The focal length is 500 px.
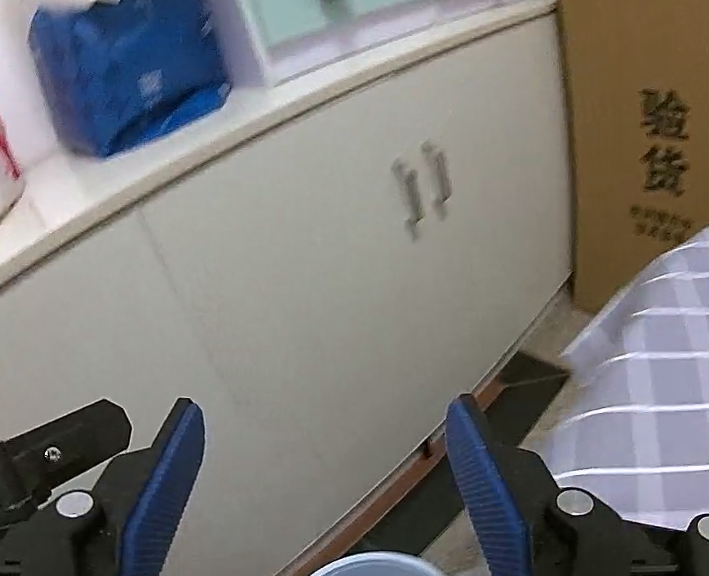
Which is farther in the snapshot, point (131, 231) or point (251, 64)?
point (251, 64)

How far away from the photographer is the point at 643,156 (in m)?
0.892

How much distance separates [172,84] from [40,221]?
26.1cm

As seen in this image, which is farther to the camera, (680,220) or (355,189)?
(680,220)

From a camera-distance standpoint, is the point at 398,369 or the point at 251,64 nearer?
the point at 251,64

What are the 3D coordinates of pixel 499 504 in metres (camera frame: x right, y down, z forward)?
(0.026, 0.039, 0.081)

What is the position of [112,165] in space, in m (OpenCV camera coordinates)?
(-0.288, -0.146, 0.539)

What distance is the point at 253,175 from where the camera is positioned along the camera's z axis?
1.764 feet

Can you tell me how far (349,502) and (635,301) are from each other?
0.733 m

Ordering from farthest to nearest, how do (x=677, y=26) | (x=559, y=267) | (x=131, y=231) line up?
(x=559, y=267), (x=677, y=26), (x=131, y=231)

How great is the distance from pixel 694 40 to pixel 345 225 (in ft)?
2.387

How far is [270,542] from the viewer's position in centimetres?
75.2

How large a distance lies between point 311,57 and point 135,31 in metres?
0.252

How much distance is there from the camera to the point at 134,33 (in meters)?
0.516

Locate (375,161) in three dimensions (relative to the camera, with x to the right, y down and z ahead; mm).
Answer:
(29, -169, 657)

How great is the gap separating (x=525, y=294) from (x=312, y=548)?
2.270 ft

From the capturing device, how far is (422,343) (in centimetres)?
85.2

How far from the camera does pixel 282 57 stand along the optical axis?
63.2cm

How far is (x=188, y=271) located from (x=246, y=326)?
0.111m

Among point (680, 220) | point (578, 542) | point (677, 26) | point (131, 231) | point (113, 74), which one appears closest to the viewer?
point (578, 542)

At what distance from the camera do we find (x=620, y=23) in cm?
76.2

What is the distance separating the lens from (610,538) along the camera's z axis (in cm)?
6.5

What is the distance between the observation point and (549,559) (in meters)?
0.067
